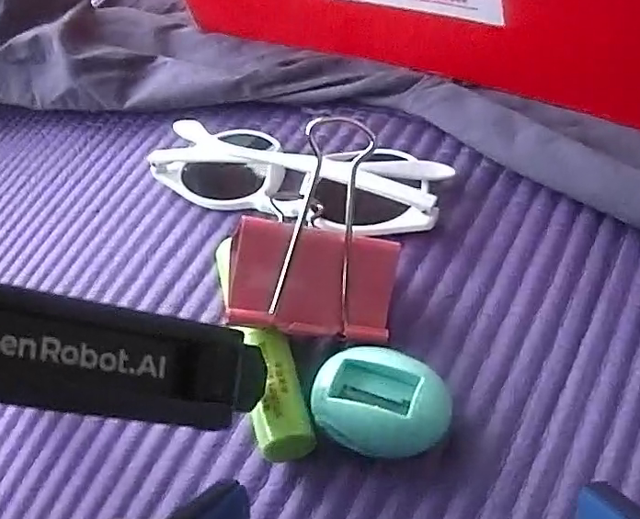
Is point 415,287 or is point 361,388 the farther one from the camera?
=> point 415,287
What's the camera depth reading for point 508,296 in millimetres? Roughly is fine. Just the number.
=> 213
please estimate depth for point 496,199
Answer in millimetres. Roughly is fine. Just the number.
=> 239
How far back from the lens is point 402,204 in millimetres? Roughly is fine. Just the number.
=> 241
